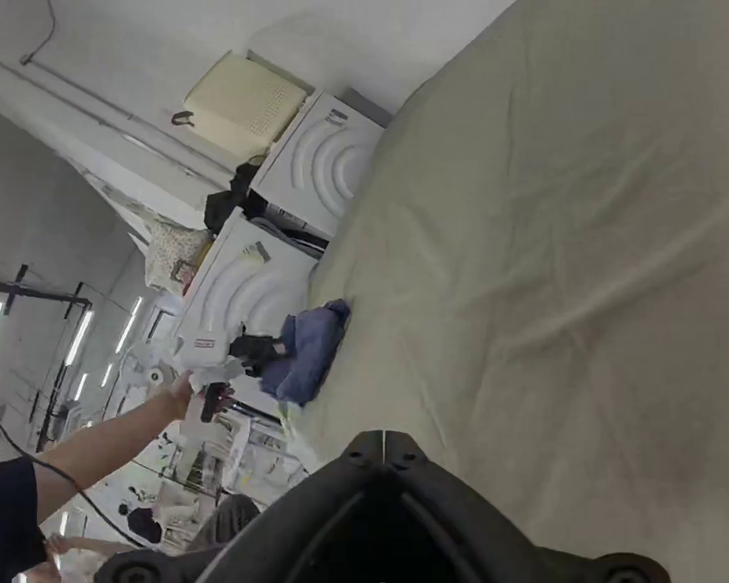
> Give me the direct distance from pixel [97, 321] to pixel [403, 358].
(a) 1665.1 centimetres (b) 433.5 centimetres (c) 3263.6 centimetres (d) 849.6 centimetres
(d) 849.6 centimetres
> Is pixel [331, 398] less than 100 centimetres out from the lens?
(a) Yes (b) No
(a) Yes
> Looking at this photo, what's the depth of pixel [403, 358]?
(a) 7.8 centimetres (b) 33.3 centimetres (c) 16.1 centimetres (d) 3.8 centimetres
(b) 33.3 centimetres
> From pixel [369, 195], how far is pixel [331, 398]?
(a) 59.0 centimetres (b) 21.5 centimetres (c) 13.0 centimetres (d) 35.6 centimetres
(a) 59.0 centimetres
